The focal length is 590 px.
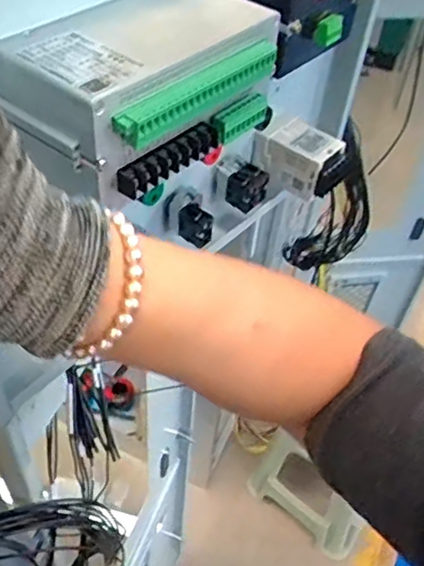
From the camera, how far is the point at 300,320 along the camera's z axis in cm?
29.4

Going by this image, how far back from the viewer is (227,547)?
1946 millimetres

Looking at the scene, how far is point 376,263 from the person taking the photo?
228.2 centimetres

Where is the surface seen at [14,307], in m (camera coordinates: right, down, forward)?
(-0.063, 0.008, 0.187)

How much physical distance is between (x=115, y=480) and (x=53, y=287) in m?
2.090

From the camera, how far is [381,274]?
234.6cm

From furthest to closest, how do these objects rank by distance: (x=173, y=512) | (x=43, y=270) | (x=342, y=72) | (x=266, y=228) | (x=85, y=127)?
(x=173, y=512), (x=266, y=228), (x=342, y=72), (x=85, y=127), (x=43, y=270)

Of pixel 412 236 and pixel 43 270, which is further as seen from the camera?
pixel 412 236

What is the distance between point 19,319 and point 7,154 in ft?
0.173

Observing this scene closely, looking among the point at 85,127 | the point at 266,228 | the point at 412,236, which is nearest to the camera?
the point at 85,127

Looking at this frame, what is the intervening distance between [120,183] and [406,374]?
0.573 ft

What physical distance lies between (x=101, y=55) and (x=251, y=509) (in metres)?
1.895

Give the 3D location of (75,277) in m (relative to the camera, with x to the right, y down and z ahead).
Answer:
(-0.047, -0.002, 0.200)

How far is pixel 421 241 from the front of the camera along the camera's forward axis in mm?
2211

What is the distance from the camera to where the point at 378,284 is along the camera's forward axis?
2.407 m

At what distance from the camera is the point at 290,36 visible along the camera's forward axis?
1.417 feet

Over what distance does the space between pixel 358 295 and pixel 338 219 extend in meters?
0.847

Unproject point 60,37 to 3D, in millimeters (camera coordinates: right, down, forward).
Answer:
(-79, -127, 309)

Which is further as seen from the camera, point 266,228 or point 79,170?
point 266,228

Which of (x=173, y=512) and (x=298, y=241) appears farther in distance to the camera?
(x=173, y=512)

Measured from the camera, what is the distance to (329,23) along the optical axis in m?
0.458

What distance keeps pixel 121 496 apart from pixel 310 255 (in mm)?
1127

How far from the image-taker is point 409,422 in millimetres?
283
